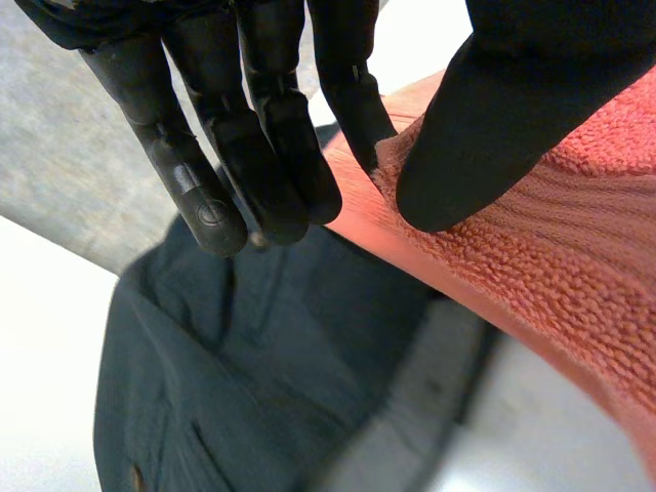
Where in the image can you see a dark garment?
(267,379)

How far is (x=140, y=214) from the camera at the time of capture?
2.071 ft

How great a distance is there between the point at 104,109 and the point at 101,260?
0.232 metres

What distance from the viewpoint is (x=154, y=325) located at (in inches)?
9.58

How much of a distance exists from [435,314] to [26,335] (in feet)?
1.547

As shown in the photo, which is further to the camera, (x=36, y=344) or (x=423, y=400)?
(x=36, y=344)

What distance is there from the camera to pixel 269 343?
0.746 ft

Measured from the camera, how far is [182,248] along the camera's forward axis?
0.280 meters

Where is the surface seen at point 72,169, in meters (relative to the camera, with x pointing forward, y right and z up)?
(0.578, -0.372, 0.116)

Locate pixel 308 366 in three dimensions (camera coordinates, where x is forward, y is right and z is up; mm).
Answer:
(211, -11, -61)

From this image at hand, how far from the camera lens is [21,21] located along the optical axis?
0.503 meters

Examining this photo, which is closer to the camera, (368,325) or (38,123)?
(368,325)

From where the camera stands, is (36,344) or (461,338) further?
(36,344)

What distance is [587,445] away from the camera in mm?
143

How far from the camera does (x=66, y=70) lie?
53.4cm

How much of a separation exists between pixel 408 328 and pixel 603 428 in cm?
8.7

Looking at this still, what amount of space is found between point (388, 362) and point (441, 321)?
3.3cm

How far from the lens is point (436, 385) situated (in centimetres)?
18.2
